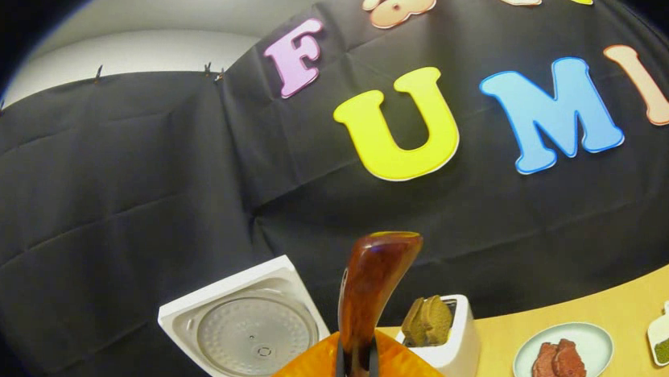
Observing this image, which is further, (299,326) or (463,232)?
(463,232)

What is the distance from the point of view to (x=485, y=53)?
53.3cm

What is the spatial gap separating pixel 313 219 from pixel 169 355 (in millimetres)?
886

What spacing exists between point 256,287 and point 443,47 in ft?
2.634

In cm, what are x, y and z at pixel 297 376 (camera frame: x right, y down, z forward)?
(-1.7, 8.5, 7.8)

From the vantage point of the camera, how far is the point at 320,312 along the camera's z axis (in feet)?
2.857

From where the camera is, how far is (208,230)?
0.979 metres

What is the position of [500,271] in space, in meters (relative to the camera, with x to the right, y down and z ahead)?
(0.461, 0.247, 0.575)

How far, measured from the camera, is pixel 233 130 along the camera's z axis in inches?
40.51

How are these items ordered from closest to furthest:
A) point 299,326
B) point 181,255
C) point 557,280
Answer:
point 299,326 → point 557,280 → point 181,255

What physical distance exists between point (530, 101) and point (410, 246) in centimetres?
67.9

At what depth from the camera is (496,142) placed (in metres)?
0.562

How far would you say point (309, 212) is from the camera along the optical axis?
0.866 metres

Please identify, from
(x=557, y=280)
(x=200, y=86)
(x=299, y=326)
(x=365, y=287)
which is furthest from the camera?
(x=200, y=86)

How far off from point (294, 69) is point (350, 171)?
1.642ft

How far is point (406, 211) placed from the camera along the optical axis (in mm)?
717

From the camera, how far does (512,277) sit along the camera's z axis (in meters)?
0.554

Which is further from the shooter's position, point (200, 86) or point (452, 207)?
point (200, 86)

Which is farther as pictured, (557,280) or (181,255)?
(181,255)

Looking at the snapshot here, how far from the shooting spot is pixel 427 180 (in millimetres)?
678

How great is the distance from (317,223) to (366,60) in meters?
0.631

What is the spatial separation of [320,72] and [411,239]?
87.7 centimetres

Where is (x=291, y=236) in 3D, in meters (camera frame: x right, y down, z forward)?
(-0.155, 0.192, 0.903)
